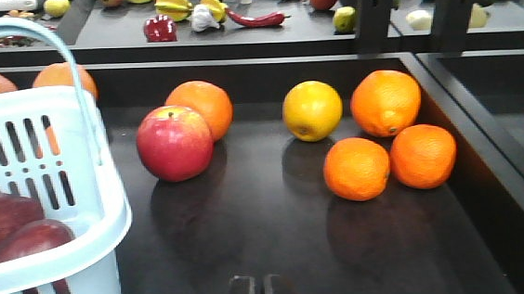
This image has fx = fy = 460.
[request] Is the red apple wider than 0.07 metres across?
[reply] yes
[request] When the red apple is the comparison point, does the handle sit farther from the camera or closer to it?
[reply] closer
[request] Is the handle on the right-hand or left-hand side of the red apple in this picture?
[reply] left
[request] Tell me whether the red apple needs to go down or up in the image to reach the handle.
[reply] up
